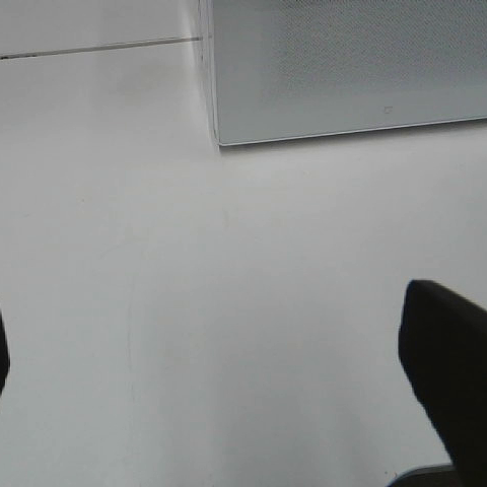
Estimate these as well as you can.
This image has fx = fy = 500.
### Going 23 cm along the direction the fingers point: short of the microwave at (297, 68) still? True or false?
True.

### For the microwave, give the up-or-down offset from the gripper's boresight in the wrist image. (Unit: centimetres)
Up by 4.0 cm.

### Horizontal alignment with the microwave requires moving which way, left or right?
Right.

